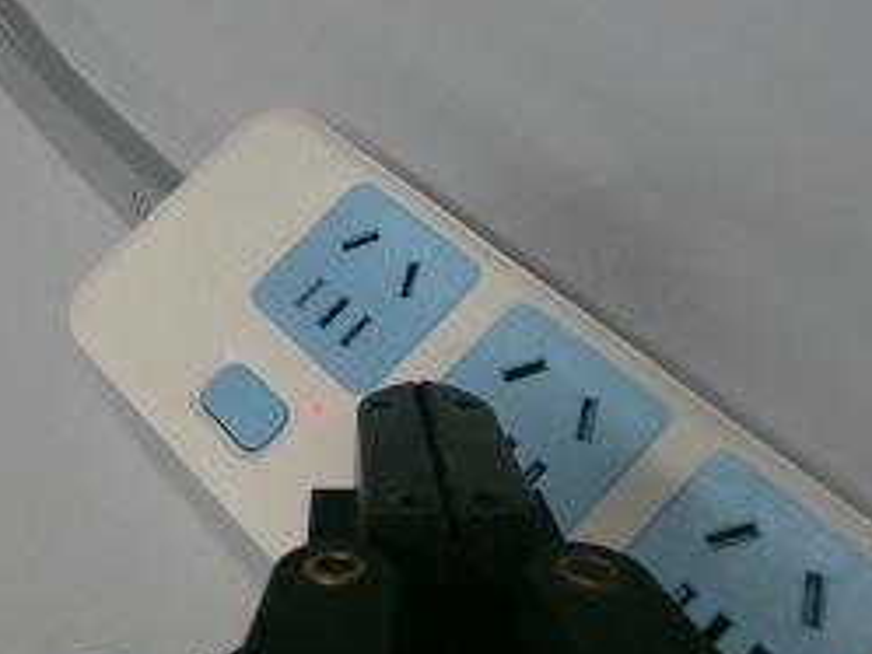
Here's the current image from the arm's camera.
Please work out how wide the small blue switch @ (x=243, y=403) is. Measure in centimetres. 1.1 centimetres
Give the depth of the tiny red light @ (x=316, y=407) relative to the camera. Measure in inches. 5.5 inches
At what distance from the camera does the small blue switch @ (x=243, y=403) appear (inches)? 5.7 inches
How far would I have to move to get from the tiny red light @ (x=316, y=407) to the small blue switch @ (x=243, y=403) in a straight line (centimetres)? 1.5 centimetres
